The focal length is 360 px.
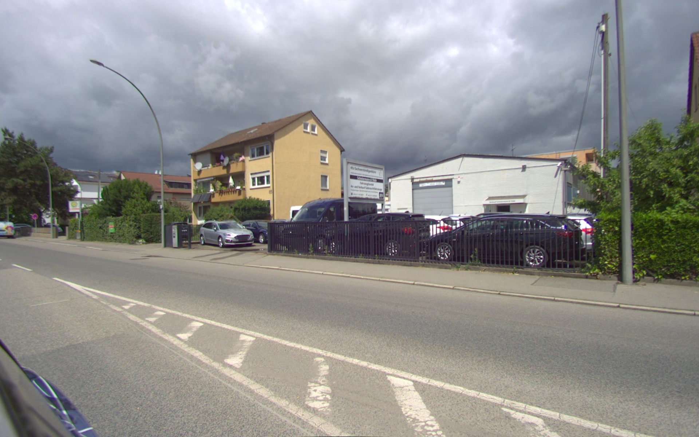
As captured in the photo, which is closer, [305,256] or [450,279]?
[450,279]

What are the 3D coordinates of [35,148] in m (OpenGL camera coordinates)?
(-38.15, 8.26, -44.94)

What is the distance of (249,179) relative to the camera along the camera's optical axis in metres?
36.0

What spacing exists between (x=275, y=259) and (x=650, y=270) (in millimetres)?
11384

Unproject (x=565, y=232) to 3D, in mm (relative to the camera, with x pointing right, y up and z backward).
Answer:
(5705, -391, -9337)

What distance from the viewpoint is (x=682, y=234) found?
7439mm

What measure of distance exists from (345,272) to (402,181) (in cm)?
2560

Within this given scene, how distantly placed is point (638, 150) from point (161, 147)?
73.2 ft

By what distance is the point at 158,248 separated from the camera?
21801 mm

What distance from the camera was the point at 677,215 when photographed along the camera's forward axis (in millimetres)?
7471

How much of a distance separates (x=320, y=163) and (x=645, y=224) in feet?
107

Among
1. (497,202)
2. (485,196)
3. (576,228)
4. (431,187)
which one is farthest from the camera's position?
(431,187)

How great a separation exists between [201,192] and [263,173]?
418 inches

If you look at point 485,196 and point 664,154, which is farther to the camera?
point 485,196

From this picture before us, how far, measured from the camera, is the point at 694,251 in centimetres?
735

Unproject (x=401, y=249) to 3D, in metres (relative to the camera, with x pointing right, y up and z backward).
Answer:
(1.85, -1.02, -11.75)

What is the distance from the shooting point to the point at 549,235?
9.38 metres

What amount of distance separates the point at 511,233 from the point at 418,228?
266 cm

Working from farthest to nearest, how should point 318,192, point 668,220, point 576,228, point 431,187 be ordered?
1. point 318,192
2. point 431,187
3. point 576,228
4. point 668,220

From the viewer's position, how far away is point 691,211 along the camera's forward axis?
7.72 meters

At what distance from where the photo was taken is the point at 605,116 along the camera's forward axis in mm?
9437

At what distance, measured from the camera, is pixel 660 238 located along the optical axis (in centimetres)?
762

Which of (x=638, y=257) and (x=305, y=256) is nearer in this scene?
(x=638, y=257)
